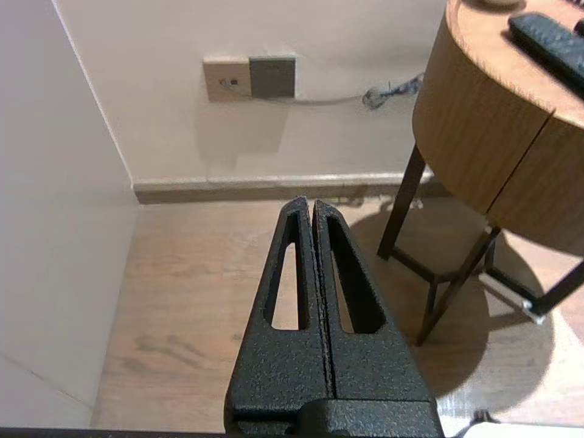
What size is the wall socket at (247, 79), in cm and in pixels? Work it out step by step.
Real size ≈ 18.9 cm
Edge pixels: (205, 80), (294, 78)
Size in pixels = √((294 - 205)² + (80 - 78)²) = 89 px
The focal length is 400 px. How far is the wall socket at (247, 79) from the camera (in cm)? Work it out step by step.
Depth = focal length × real size / size in pixels = 400 × 18.9 / 89 = 84.9 cm
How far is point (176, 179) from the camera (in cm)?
109.0
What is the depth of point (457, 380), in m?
0.765
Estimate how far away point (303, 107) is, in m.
0.897
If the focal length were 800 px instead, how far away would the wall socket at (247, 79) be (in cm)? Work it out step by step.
Depth = focal length × real size / size in pixels = 800 × 18.9 / 89 = 169.9 cm
